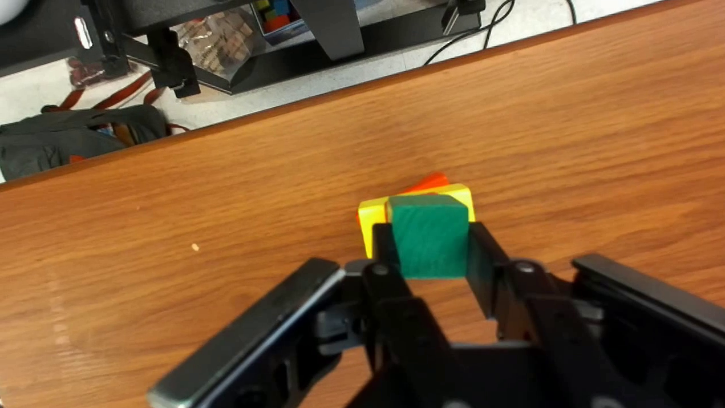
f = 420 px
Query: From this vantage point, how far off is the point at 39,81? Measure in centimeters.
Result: 106.7 centimeters
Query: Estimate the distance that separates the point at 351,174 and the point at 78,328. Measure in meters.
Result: 0.238 meters
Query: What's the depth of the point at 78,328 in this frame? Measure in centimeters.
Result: 31.7 centimeters
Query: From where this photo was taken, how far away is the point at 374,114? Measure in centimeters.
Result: 28.1 centimeters
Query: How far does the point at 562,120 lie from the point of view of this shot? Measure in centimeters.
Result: 27.3 centimeters
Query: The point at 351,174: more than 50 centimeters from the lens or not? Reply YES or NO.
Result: NO
